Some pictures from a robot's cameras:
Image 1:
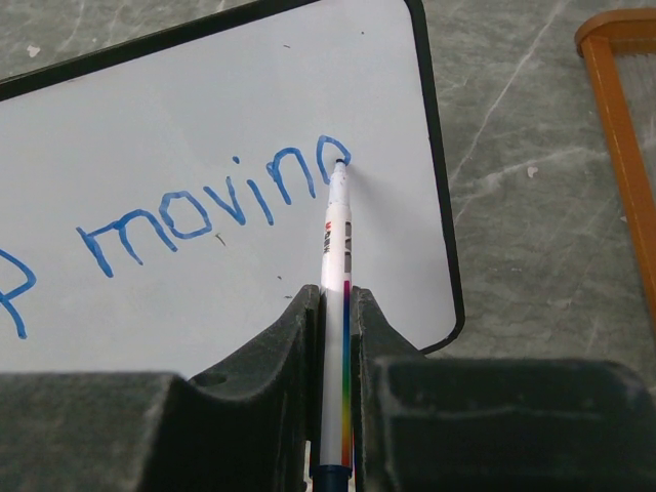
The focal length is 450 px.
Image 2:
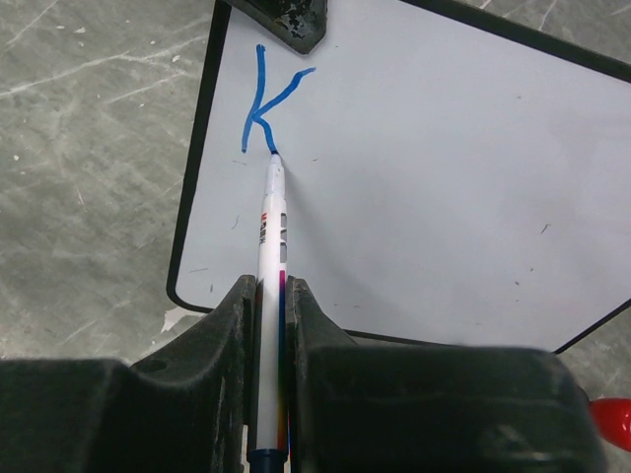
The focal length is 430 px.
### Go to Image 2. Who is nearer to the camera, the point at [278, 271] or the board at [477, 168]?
the point at [278, 271]

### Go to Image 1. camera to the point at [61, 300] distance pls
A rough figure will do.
around 202 millimeters

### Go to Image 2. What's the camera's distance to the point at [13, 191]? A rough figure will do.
around 267 millimeters

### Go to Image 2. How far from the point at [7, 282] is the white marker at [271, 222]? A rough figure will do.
around 209 millimeters

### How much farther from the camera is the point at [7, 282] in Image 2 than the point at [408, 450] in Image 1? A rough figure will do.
229 millimeters

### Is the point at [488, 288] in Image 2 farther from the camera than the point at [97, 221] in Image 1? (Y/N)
Y

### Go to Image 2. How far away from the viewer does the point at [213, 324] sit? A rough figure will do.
around 102 millimeters

